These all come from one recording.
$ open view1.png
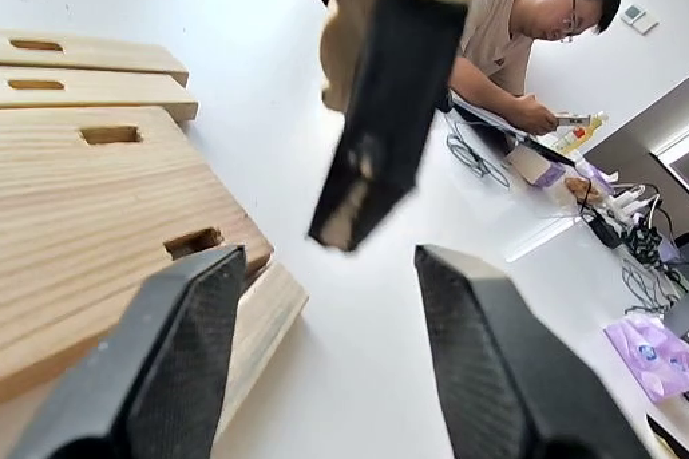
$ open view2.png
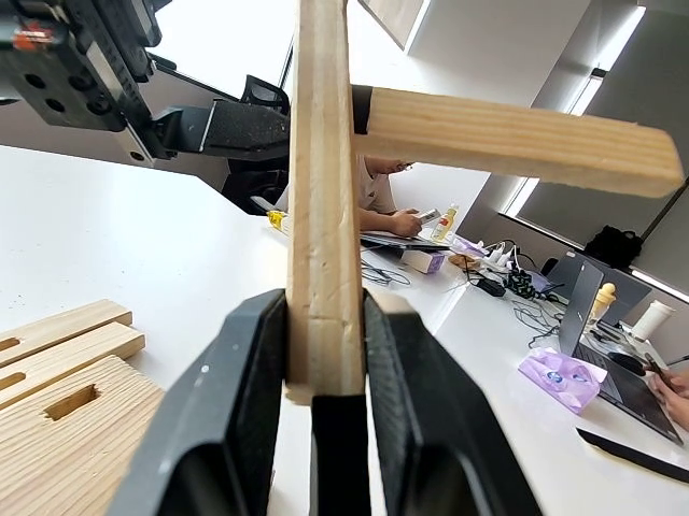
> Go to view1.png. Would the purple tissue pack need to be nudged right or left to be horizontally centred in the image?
left
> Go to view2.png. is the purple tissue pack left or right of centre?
right
